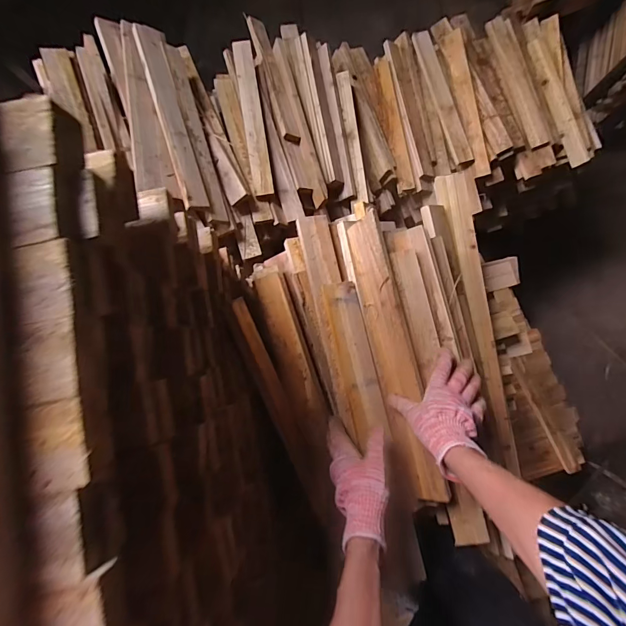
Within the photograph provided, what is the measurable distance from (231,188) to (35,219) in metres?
0.742

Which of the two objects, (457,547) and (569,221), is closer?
(457,547)

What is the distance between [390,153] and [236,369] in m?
0.945

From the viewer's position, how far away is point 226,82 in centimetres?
105.8

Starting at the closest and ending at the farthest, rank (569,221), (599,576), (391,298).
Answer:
(599,576) < (391,298) < (569,221)

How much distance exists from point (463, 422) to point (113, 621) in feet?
1.362

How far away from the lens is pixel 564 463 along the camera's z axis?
141.7cm

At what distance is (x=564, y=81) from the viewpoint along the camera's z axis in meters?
1.268

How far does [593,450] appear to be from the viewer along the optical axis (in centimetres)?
180.0

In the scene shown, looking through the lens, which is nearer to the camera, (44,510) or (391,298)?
(44,510)

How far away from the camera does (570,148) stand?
1255 millimetres

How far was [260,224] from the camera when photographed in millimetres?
974

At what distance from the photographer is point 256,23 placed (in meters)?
1.144

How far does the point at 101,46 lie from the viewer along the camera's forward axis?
88.5 centimetres

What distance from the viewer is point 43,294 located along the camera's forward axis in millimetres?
224

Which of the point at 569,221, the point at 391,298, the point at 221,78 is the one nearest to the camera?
the point at 391,298

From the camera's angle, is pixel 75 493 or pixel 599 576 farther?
pixel 599 576

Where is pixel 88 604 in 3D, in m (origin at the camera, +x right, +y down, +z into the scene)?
(-0.128, 0.167, 0.202)

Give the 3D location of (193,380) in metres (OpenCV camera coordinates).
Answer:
(-0.126, 0.071, 0.374)

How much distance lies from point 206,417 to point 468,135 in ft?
4.011

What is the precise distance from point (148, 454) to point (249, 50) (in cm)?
117.4

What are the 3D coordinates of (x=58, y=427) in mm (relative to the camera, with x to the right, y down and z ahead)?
(-153, 69, 214)

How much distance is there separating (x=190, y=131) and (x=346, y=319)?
0.657m
